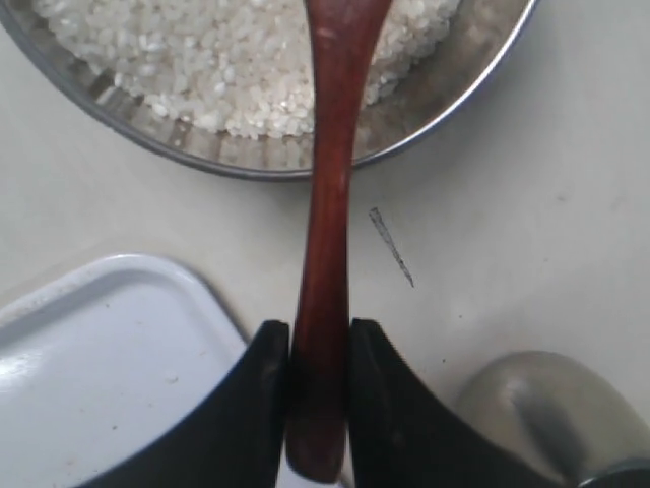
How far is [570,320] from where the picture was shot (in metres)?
0.233

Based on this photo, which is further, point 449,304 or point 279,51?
point 449,304

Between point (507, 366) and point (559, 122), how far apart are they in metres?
0.109

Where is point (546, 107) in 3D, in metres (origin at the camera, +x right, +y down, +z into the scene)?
(0.087, -0.045, 0.196)

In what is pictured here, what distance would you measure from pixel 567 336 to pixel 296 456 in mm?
176

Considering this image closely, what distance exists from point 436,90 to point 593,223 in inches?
4.80

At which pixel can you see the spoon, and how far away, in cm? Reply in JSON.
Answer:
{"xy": [327, 203], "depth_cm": 9.9}

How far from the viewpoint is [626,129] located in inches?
8.01

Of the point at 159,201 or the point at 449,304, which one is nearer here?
the point at 159,201

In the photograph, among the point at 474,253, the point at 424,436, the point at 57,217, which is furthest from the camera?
the point at 474,253

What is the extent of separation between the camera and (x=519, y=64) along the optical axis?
0.189 meters

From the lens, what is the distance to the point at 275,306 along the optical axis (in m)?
0.214

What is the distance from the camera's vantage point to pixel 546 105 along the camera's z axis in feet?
0.643

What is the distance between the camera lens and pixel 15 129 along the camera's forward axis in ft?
0.581

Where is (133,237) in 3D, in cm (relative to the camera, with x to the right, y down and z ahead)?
(-7.4, 0.6, 19.6)

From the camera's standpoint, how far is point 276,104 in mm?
142

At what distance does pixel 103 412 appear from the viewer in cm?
22.0

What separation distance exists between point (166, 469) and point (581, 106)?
0.197 m

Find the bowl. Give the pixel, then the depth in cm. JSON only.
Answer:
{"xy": [447, 97], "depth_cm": 13.1}
